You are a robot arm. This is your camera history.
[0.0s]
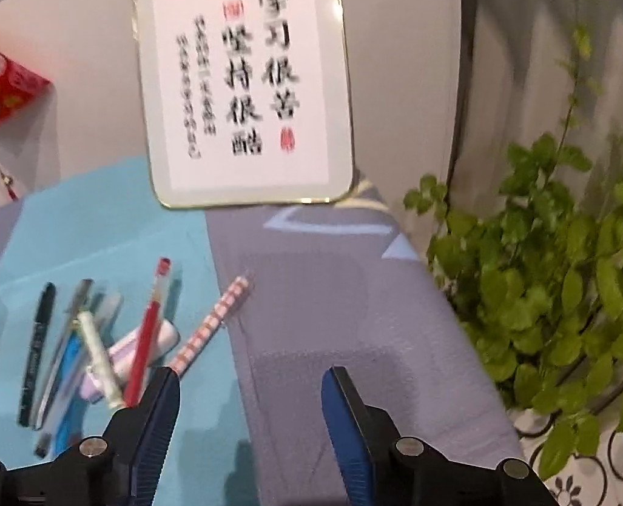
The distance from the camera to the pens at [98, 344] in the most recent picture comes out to 21 centimeters.
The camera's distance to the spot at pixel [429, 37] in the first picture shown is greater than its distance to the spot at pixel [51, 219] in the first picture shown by 26 centimeters.
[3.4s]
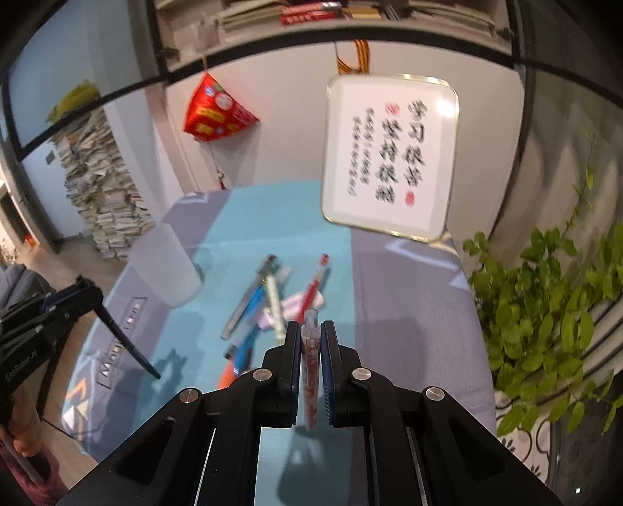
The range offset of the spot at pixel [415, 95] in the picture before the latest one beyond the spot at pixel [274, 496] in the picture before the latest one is 54 centimeters.
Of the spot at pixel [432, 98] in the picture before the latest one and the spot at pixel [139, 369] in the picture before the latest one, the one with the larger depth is the spot at pixel [432, 98] in the picture before the latest one.
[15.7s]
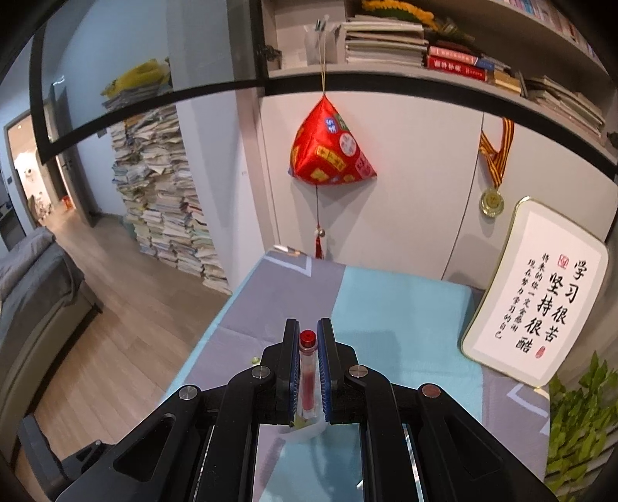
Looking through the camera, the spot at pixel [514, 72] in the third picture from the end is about 63 centimeters away.
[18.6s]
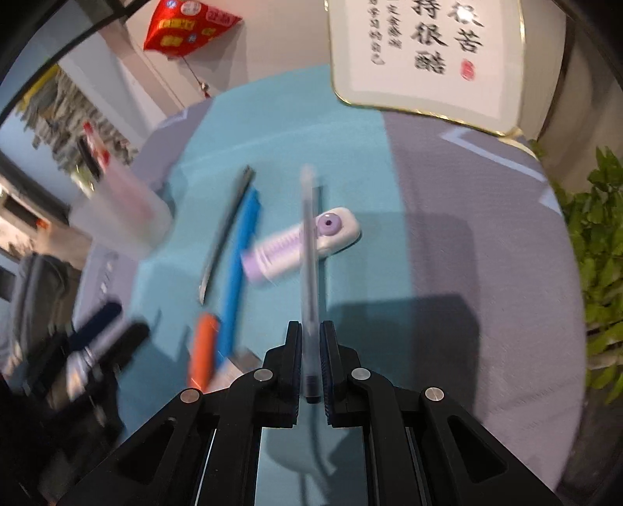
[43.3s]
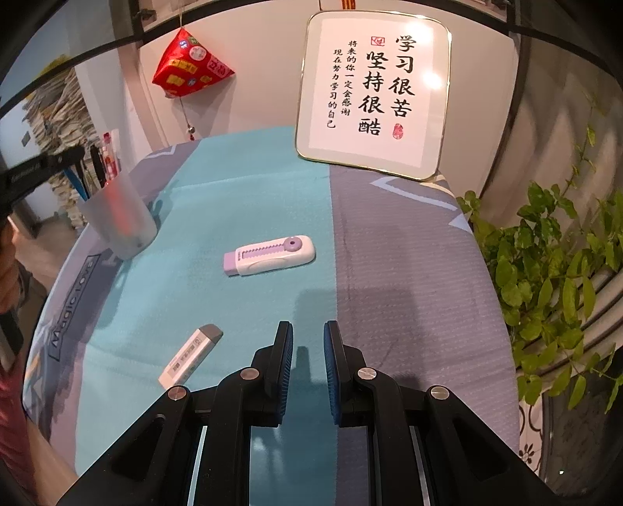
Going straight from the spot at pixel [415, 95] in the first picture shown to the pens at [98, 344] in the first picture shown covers 73 centimeters.
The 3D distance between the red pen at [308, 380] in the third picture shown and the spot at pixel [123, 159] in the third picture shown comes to 137 centimeters.
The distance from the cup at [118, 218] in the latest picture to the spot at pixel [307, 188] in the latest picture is 22 centimeters.
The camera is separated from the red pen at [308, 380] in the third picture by 12 centimeters.
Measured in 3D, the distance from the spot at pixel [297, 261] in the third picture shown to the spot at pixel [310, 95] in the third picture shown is 38 centimeters.
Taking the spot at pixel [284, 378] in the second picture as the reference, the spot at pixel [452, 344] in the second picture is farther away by 14 centimeters.
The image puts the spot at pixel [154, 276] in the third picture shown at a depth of 124 centimeters.
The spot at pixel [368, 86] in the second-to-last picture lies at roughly 18 centimeters from the camera.
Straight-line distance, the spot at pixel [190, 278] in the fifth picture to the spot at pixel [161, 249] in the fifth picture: 7 centimeters.
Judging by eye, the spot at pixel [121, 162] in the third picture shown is 90 centimeters from the camera.
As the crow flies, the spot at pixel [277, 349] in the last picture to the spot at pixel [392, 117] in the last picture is 29 centimeters.
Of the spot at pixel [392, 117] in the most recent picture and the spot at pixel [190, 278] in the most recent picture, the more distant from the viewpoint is the spot at pixel [392, 117] in the most recent picture.
